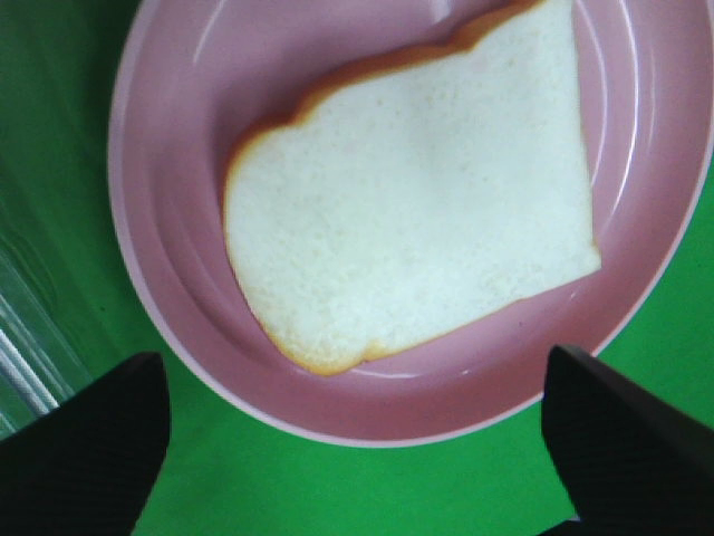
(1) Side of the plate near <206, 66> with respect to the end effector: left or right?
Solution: left
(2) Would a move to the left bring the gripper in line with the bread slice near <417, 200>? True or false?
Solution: false
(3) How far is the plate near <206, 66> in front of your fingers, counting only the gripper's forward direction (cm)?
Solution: about 6.8 centimetres
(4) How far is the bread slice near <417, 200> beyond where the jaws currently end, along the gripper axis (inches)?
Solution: about 2.9 inches
